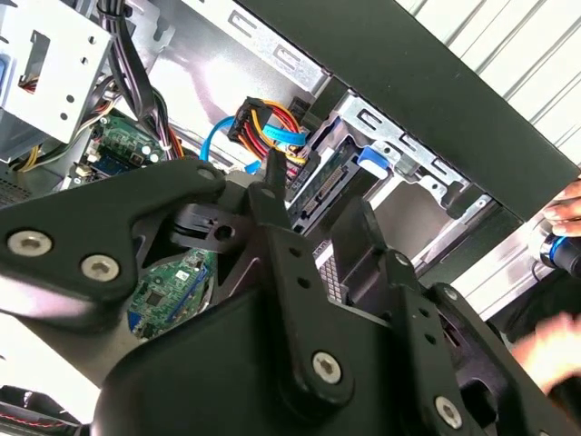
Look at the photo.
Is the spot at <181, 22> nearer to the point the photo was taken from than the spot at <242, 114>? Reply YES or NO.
NO

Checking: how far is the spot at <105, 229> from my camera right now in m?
0.073 m

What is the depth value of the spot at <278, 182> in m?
0.126 m

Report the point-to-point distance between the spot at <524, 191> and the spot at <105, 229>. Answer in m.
0.191 m

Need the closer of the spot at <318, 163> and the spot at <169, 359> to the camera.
the spot at <169, 359>

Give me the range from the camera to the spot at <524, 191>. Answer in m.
0.181 m

